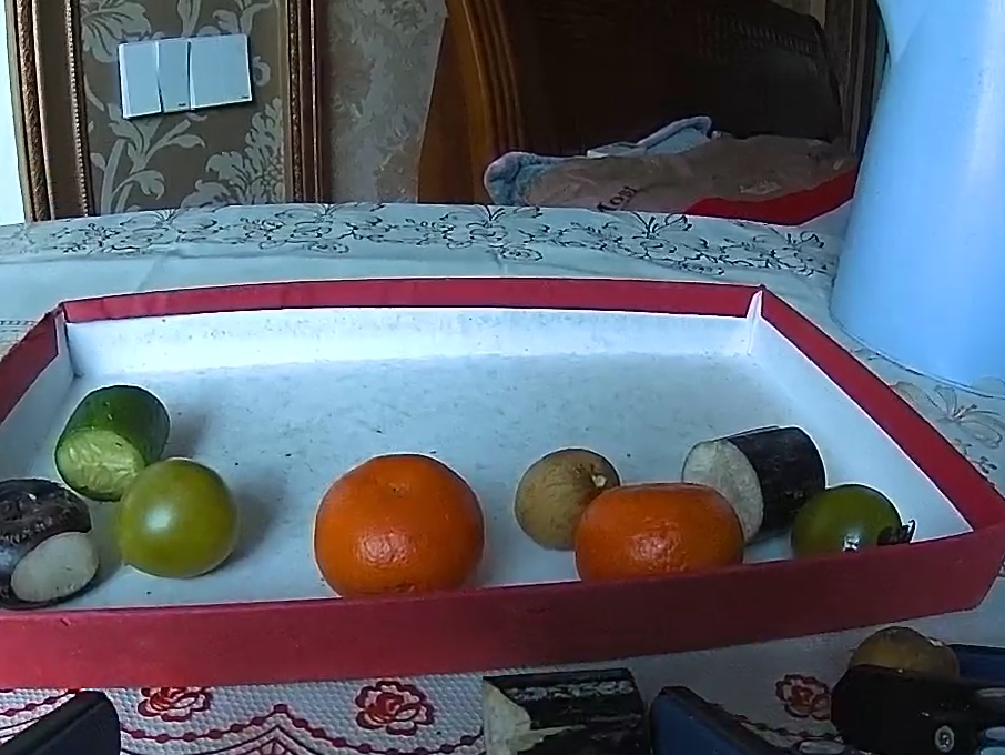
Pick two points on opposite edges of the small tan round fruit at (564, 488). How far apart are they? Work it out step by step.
Real span ≈ 3.0 cm
Endpoints: (529, 536), (591, 452)
Span in the image = sqrt((591 - 529)^2 + (536 - 452)^2) = 104 px
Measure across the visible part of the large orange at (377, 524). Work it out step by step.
Real span ≈ 4.2 cm
Endpoints: (314, 528), (482, 518)
Span in the image = sqrt((482 - 314)^2 + (528 - 518)^2) = 168 px
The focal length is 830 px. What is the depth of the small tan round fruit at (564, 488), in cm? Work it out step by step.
Depth = focal length * real span / span in the image = 830 * 3.0 / 104 = 23.9 cm
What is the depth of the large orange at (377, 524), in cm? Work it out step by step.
Depth = focal length * real span / span in the image = 830 * 4.2 / 168 = 20.8 cm
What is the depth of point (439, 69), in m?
1.143
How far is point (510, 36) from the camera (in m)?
1.122
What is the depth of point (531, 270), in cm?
47.6
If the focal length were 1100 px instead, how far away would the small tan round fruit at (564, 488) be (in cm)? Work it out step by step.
Depth = focal length * real span / span in the image = 1100 * 3.0 / 104 = 31.7 cm
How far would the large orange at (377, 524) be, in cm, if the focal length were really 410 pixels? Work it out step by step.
Depth = focal length * real span / span in the image = 410 * 4.2 / 168 = 10.2 cm
